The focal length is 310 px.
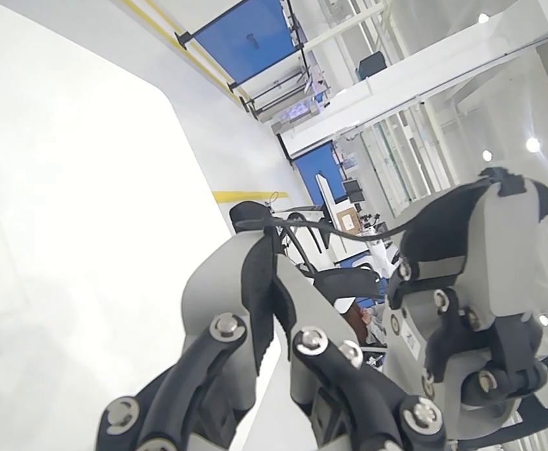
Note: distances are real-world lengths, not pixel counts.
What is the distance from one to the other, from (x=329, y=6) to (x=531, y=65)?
276.6cm

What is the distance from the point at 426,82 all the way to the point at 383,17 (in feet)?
5.18

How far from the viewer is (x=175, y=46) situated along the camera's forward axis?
2968 millimetres

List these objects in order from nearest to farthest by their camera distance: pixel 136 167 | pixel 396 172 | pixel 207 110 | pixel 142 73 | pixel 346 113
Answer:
pixel 136 167
pixel 142 73
pixel 207 110
pixel 346 113
pixel 396 172

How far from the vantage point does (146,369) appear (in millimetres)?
300

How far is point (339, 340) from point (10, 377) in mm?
233

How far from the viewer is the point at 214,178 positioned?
2674mm

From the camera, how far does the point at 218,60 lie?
11.579ft

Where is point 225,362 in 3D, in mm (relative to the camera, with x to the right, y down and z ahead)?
(-13, 37, 81)

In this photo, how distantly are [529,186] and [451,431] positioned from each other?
11.3 centimetres

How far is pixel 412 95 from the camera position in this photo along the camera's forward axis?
401.0cm

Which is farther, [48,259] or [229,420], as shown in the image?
[48,259]

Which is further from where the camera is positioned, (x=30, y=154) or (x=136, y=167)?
(x=136, y=167)

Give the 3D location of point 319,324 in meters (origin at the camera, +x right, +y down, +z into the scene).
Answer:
(0.014, 0.031, 0.093)

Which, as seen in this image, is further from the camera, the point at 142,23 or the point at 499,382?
the point at 142,23

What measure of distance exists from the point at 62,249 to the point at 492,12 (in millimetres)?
5094

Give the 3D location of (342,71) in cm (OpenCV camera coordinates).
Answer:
(105.5, -237.2, 498.4)

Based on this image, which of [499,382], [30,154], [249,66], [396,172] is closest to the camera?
[499,382]

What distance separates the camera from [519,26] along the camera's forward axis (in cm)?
324.8

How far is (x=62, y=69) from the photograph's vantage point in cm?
37.9

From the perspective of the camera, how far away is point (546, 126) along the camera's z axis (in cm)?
375.1

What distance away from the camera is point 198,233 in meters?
0.54

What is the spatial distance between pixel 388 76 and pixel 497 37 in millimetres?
1212
